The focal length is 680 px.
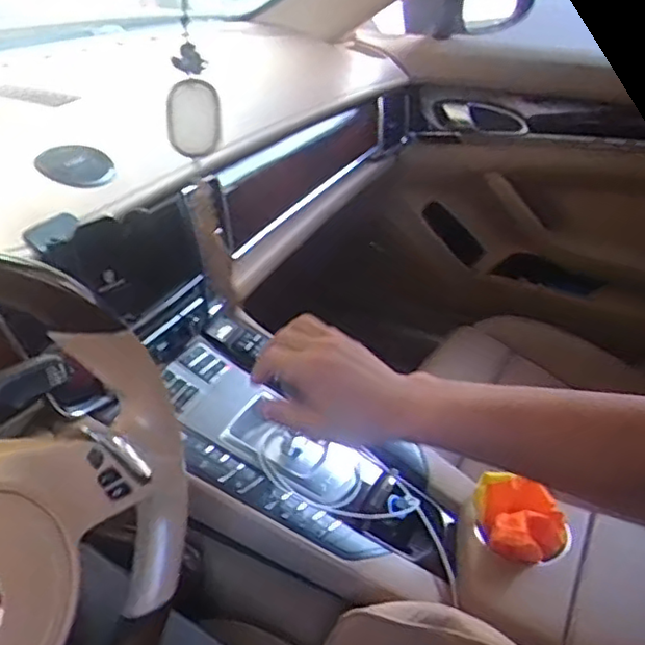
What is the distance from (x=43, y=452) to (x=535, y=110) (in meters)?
1.100

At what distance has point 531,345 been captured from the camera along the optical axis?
1213mm

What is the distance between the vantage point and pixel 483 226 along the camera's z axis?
133.8 cm

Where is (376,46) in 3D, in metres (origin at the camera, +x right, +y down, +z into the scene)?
(0.091, -0.470, 1.164)

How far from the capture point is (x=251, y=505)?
2.241 feet

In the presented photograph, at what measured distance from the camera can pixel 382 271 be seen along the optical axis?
1439mm

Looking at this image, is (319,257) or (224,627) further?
(319,257)

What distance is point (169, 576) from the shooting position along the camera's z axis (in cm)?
50.2

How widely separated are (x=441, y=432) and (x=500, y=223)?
2.733 feet

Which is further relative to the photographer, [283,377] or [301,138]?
[301,138]

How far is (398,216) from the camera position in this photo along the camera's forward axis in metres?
1.340

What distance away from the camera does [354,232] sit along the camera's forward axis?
4.475 ft

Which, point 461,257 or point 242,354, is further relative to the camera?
point 461,257

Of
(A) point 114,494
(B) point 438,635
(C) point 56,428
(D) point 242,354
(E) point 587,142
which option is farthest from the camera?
(E) point 587,142

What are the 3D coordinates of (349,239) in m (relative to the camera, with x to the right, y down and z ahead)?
(0.053, -0.167, 1.379)

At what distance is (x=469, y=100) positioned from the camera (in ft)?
3.886

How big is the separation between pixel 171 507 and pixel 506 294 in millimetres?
1011

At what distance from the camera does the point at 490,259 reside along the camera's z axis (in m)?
1.392

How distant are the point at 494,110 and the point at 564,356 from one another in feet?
1.452

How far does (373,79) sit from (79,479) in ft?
3.223

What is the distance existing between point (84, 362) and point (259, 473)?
0.305 m

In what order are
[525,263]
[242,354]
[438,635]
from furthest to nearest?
[525,263], [242,354], [438,635]

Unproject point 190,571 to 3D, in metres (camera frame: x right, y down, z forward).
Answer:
(-0.144, 0.272, 0.749)
